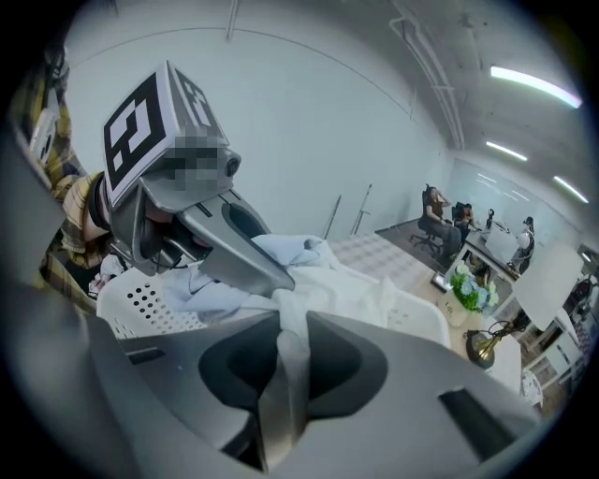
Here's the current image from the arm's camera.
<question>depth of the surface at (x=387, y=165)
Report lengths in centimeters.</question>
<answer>Approx. 172.4 cm.</answer>
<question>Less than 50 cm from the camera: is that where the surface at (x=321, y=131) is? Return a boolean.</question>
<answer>False</answer>
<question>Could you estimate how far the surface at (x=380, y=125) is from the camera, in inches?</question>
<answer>Approx. 52.1 in.</answer>
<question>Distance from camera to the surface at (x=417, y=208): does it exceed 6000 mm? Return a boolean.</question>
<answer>False</answer>
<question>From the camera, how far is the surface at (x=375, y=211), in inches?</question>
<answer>Approx. 83.3 in.</answer>
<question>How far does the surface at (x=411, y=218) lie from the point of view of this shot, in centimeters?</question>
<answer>Approx. 311.6 cm.</answer>
